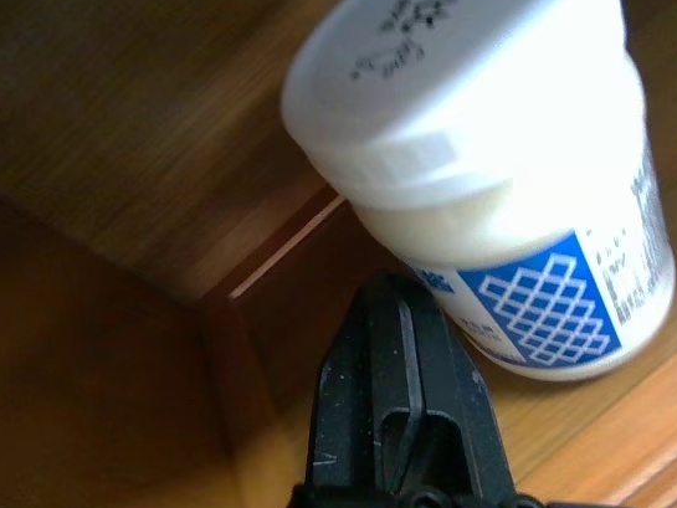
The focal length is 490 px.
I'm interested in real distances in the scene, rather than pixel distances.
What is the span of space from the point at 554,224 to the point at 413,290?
29 mm

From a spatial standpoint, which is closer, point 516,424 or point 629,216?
point 629,216

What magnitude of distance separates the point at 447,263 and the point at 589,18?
0.141 feet

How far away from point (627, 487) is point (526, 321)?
52mm

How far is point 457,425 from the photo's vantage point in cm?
6.8

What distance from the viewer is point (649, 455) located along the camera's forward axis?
0.376 ft

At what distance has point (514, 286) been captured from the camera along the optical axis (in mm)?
95

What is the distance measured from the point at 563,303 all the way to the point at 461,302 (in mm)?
26

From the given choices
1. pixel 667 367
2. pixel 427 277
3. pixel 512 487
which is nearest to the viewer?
pixel 512 487

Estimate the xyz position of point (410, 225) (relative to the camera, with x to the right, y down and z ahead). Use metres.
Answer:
(0.012, -0.005, 0.078)

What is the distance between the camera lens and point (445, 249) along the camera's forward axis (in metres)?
0.08

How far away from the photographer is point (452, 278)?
8.8 cm

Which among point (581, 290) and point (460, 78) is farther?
point (581, 290)

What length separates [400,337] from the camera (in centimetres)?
8.0

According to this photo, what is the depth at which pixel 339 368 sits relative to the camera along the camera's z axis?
0.08 meters

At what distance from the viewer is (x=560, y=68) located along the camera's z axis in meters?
0.07

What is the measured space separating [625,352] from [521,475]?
0.04m

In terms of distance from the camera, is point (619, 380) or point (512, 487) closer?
point (512, 487)

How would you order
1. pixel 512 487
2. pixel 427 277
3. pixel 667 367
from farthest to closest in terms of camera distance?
1. pixel 667 367
2. pixel 427 277
3. pixel 512 487

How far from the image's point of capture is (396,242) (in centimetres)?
8.3

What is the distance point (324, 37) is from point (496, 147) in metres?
0.04

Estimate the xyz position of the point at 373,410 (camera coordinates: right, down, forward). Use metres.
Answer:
(0.005, 0.022, 0.067)

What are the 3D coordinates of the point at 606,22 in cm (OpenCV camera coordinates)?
(3.9, -3.4, 6.9)
